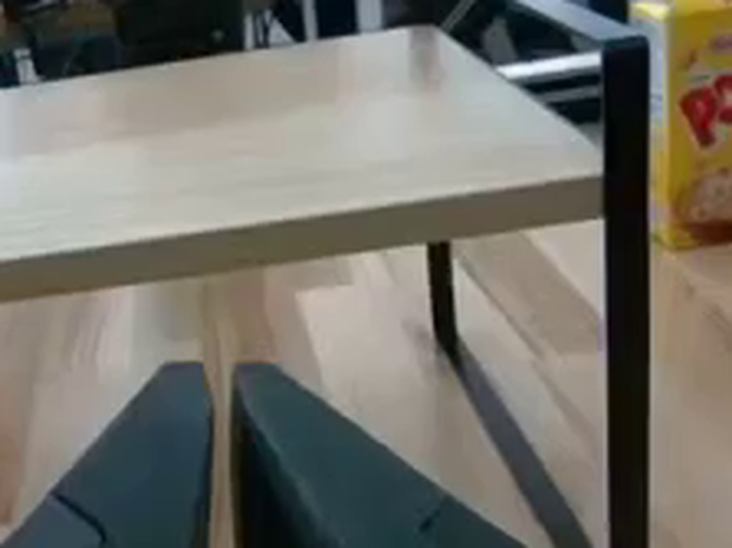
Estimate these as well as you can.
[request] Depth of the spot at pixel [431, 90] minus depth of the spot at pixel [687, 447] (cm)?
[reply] -5.7 cm.
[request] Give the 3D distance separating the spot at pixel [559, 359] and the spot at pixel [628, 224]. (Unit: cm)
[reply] 20.9 cm.
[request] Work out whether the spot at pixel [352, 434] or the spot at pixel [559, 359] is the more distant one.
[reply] The spot at pixel [559, 359].
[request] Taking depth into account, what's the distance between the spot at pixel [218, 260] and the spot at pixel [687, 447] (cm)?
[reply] 22.1 cm.
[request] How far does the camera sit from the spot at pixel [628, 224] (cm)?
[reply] 28.1 cm.
